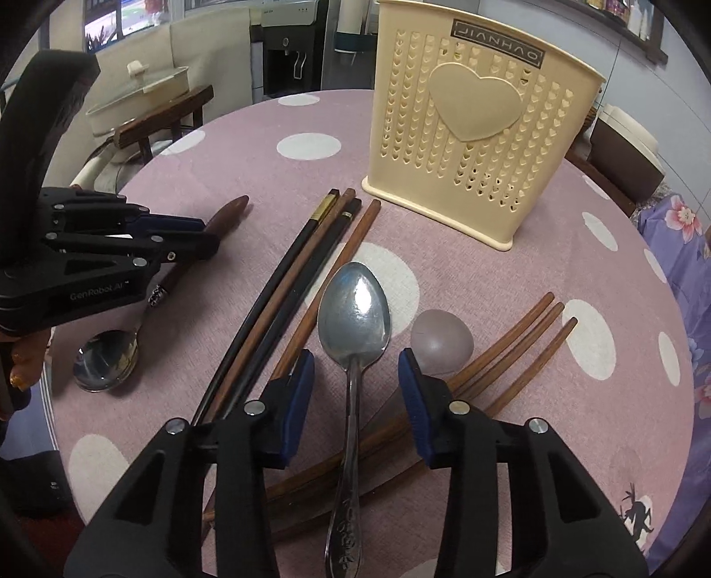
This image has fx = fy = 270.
depth at the cream utensil basket at [479, 123] = 13 centimetres
distance point [470, 231] to the steel spoon at [353, 311] = 12 centimetres
measured depth of the steel spoon at [353, 311] = 14 centimetres
which farther point [470, 231] vs point [527, 405] = point [470, 231]
depth order point [217, 419] vs point [381, 217] - farther = point [381, 217]
measured depth of point [213, 190] = 21 centimetres
depth at point [540, 221] = 23 centimetres
point [340, 297] z distance from camera = 14 centimetres
